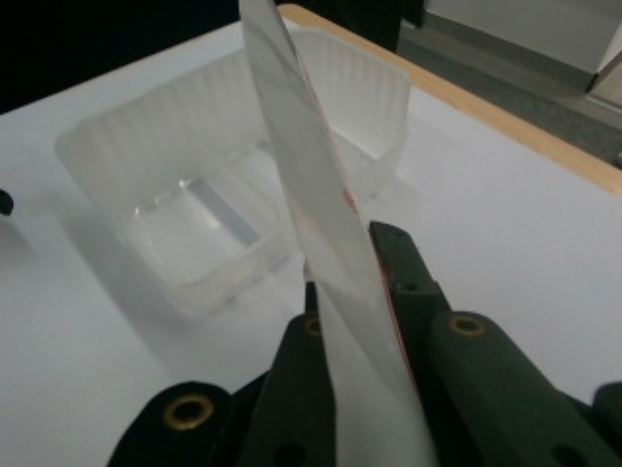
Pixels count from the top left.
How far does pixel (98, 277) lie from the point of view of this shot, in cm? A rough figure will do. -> The camera is 33 centimeters from pixel (98, 277).
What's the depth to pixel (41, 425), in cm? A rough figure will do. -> About 27 centimeters from the camera.
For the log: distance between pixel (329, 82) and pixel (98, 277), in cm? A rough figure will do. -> Looks like 26 centimeters.
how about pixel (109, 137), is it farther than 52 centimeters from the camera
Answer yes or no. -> No
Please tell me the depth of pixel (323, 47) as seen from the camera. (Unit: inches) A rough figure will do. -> That's 15 inches.
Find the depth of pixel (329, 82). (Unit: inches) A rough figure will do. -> 15 inches or so.
